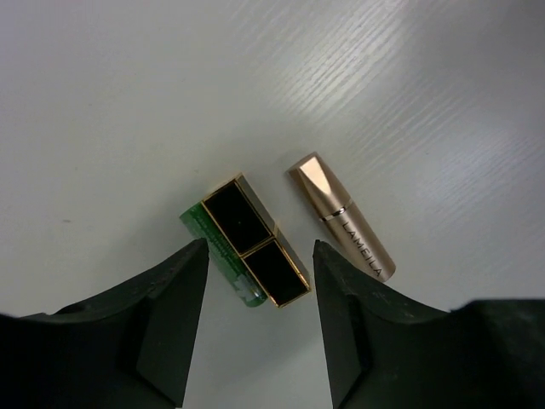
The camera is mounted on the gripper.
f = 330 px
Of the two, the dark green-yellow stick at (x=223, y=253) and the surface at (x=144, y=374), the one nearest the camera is the surface at (x=144, y=374).
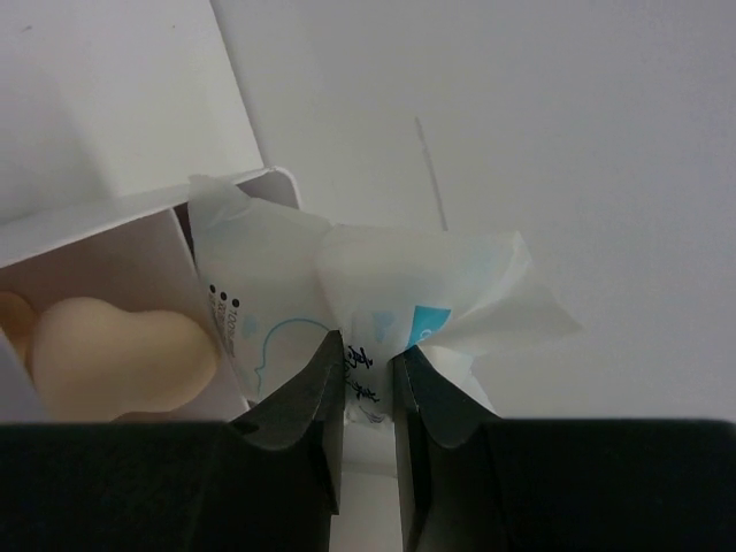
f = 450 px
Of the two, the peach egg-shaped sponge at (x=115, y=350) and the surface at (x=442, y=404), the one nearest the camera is the surface at (x=442, y=404).
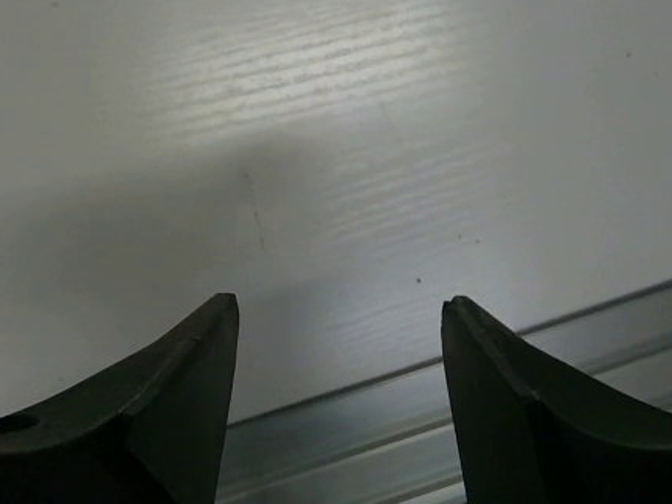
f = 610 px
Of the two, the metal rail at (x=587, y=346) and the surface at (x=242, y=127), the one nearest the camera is the surface at (x=242, y=127).
